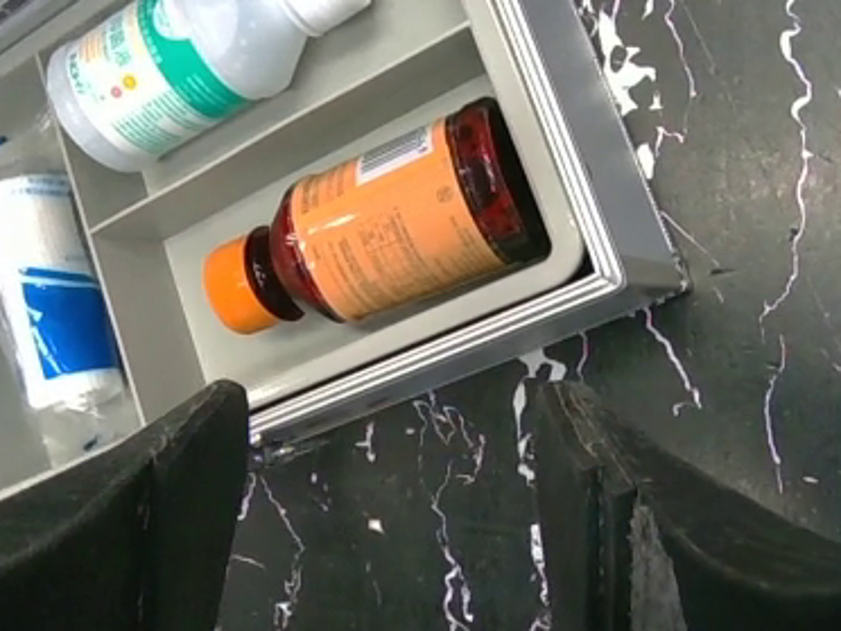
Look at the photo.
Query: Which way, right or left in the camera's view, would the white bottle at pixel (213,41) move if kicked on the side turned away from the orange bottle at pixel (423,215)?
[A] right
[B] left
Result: A
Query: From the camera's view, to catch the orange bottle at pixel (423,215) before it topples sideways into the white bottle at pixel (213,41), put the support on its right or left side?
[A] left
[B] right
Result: A
